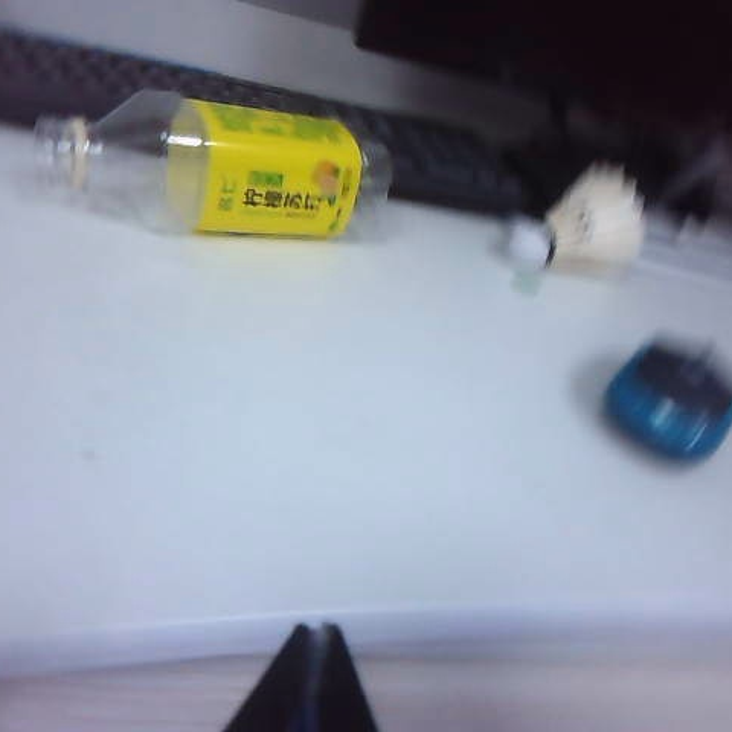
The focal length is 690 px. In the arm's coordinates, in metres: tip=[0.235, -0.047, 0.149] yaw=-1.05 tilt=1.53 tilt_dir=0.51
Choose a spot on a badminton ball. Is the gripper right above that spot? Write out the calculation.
Badminton ball: pixel (592, 224)
Going straight down, the gripper lands: below the picture
Error right in the picture ~ 0.152 m
Error up in the picture ~ 0.371 m
Picture right, in the arm's axes = (cos(yaw), sin(yaw)) = (cos(-1.05), sin(-1.05)) = (0.498, -0.867)
Picture up, in the arm's axes = (-sin(yaw), cos(yaw)) = (0.867, 0.498)
Move = error right * picture right + error up * picture up = 0.152 * (0.498, -0.867) + 0.371 * (0.867, 0.498) = (0.397, 0.053) m
New position = tip + move = (0.235, -0.047) + (0.397, 0.053) = (0.632, 0.006) m
Length of the move = sqrt(0.397**2 + 0.053**2) = 0.401 m
Lined up (within 0.02 m)? 0.401 >= 0.02, so no
